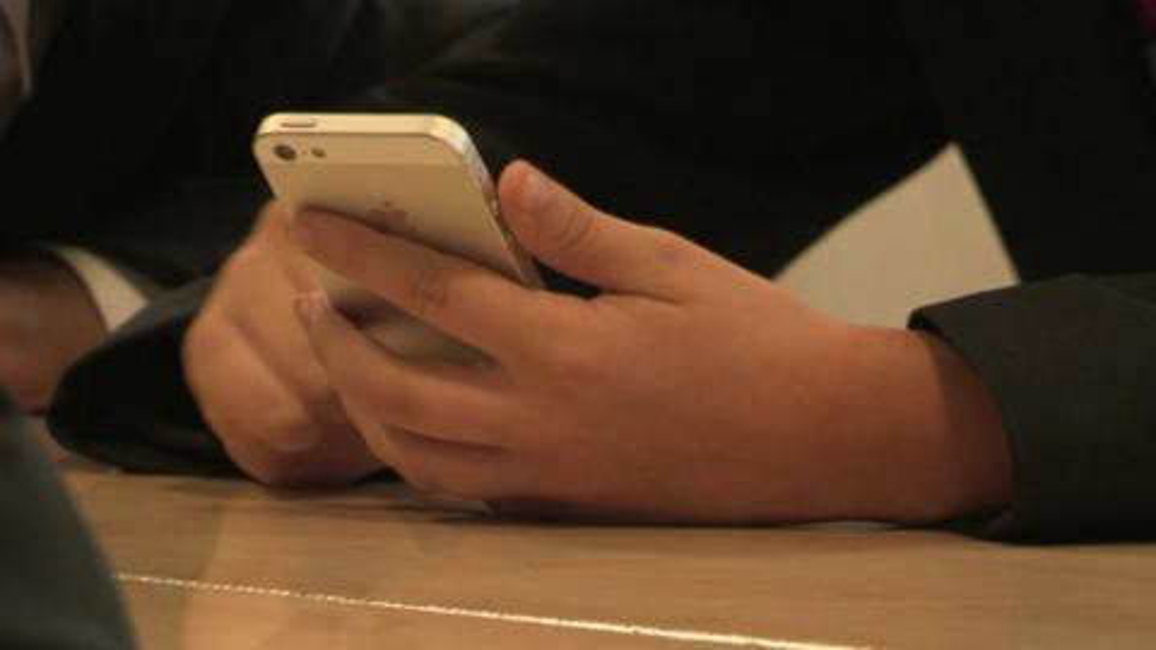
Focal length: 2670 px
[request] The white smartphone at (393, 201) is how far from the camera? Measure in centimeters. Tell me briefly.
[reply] Estimated at 75.3 centimeters.
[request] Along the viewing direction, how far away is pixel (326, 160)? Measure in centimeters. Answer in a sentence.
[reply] It's about 75.0 centimeters away.
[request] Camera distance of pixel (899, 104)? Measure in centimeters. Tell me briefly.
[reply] Maybe 102.0 centimeters.
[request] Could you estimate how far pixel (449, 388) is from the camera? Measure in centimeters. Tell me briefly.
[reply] Roughly 75.7 centimeters from the viewpoint.
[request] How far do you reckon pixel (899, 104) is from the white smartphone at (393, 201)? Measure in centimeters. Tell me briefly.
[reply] Roughly 32.3 centimeters in a straight line.
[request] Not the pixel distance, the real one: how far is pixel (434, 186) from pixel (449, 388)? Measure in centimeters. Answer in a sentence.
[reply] They're about 6.0 centimeters apart.
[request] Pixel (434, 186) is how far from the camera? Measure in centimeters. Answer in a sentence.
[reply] Its depth is about 73.7 centimeters.
